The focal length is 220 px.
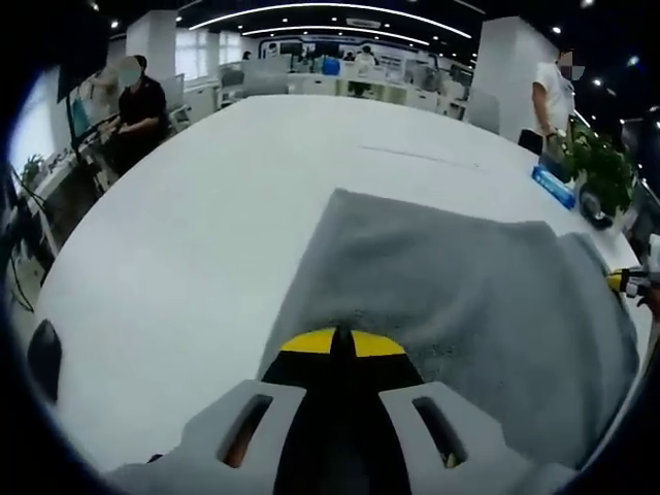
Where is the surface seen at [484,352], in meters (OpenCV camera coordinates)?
(0.097, 0.076, 0.108)

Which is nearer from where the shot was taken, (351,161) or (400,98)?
(351,161)

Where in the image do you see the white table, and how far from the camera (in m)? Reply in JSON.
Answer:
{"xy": [205, 237], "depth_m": 0.167}

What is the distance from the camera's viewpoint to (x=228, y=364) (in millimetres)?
99

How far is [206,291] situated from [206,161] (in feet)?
0.778

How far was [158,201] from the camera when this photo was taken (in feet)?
0.655

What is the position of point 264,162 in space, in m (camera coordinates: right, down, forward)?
(-0.100, -0.104, 0.271)

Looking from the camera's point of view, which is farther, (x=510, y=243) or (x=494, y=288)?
(x=510, y=243)

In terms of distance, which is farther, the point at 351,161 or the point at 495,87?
the point at 495,87

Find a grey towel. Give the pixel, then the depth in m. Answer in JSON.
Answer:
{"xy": [465, 300], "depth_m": 0.137}

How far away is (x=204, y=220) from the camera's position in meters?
0.182

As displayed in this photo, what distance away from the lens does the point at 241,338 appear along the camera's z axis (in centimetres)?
11.3

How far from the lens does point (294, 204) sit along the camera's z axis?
20.7 centimetres

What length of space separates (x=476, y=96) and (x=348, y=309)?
2.291m

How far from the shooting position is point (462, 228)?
0.650 ft

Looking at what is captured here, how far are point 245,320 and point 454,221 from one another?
20.8cm

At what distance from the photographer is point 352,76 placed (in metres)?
2.332

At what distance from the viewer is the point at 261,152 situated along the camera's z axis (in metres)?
0.297

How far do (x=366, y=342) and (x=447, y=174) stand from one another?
29.6cm
